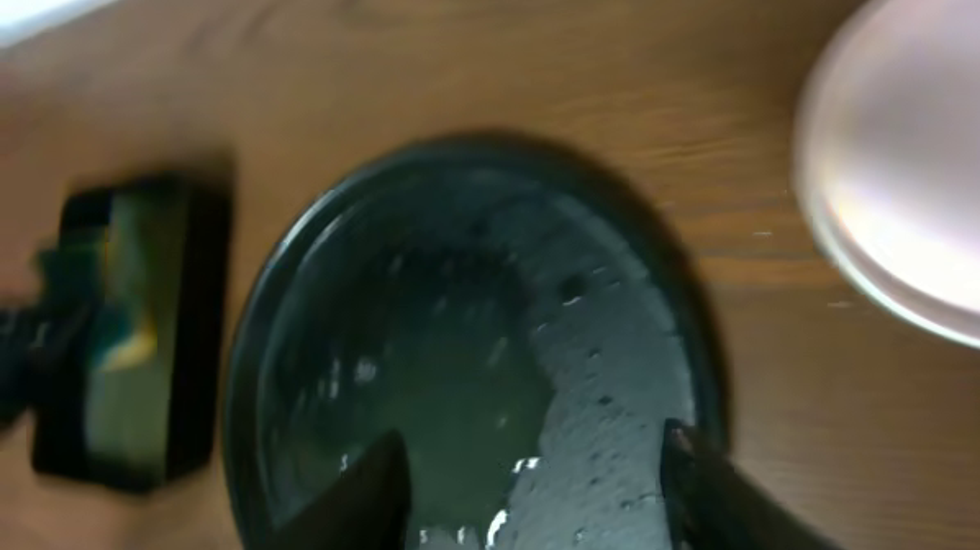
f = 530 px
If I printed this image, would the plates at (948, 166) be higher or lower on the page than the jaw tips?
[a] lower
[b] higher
b

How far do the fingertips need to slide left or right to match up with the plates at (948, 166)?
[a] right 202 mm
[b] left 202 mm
a

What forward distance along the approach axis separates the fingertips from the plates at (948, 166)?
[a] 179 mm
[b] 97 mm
a

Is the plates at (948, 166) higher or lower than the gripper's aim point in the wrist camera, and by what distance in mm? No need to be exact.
up 13 mm

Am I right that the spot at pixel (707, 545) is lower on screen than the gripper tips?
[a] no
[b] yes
b

